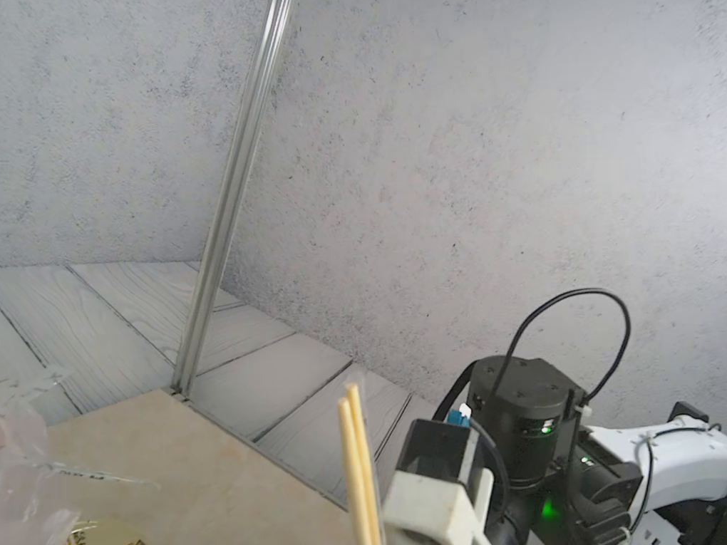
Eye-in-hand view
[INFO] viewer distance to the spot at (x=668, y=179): 64.4 cm
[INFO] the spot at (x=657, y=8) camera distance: 63.6 cm
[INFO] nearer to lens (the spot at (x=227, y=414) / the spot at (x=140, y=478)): The spot at (x=140, y=478)
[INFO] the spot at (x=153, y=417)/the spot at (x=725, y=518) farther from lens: The spot at (x=153, y=417)
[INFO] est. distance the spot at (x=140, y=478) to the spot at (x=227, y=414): 24.8 cm
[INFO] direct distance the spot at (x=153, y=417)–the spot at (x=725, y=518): 83.6 cm
